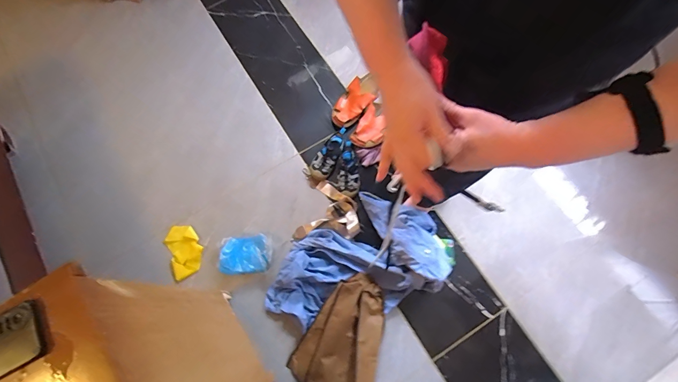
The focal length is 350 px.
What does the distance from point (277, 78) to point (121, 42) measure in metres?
0.710

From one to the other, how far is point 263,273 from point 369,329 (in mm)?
387

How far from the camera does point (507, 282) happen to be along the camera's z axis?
1.164 metres

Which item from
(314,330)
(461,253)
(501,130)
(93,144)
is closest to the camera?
(501,130)

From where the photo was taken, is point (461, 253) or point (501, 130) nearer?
point (501, 130)

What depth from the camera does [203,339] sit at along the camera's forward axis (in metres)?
0.743

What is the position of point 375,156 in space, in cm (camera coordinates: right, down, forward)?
(13.3, -12.3, 127.3)

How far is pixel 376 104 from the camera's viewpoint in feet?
4.272

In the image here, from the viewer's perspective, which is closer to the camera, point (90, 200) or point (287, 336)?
point (287, 336)

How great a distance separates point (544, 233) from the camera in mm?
1209

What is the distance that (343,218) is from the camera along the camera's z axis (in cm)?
120.7

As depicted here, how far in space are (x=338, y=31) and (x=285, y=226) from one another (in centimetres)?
84.2

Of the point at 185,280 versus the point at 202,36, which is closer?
the point at 185,280

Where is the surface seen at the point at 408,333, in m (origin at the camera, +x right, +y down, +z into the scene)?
(0.217, 0.447, 1.098)

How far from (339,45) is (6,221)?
133.3cm

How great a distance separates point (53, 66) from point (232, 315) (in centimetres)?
129.4

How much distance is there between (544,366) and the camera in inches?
42.18

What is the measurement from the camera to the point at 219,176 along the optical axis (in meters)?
1.276

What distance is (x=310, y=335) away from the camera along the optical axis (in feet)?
3.484

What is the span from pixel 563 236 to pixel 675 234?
0.377 metres

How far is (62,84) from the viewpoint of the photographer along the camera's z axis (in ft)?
4.685

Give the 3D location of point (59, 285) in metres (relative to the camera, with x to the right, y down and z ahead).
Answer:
(-0.382, 0.128, 0.478)

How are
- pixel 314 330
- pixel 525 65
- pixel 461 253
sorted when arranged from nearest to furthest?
pixel 525 65
pixel 314 330
pixel 461 253
